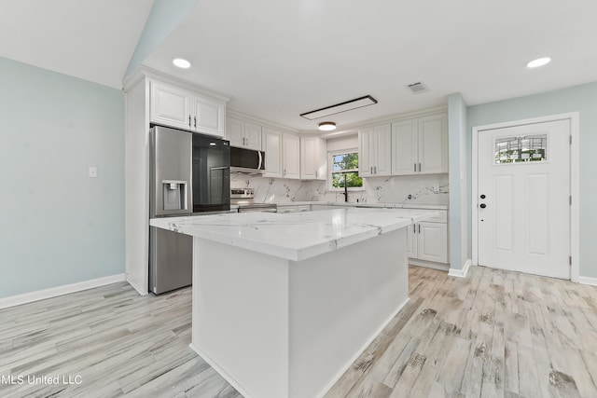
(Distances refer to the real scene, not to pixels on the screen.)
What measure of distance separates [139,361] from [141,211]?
5.00 feet

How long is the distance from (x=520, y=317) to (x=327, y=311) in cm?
188

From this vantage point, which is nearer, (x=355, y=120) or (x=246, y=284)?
(x=246, y=284)

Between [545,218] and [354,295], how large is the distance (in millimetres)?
3130

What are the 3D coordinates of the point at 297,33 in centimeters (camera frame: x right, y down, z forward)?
(-1, -127, 195)

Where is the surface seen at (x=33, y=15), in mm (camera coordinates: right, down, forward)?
(-2285, -1582, 2191)

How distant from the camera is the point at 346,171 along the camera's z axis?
5.02m

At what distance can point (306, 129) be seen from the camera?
15.8 feet

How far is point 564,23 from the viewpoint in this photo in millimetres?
1854

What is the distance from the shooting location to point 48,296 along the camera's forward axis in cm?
252

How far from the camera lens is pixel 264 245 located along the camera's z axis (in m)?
0.86

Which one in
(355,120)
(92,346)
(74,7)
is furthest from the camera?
(355,120)

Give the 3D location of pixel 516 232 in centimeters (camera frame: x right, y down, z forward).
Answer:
(285, 44, 334)

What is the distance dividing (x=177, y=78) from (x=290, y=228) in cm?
237

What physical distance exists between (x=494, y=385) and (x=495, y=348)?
1.37 ft

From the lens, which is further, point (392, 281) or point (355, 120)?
point (355, 120)

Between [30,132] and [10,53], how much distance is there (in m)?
0.70

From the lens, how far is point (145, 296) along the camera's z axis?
8.43ft

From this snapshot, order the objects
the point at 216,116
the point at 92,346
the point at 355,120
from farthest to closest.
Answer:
the point at 355,120, the point at 216,116, the point at 92,346

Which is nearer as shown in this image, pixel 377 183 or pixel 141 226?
pixel 141 226

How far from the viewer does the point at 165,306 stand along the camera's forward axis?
2357 millimetres

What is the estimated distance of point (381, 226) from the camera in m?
1.24

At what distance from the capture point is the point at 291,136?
475cm
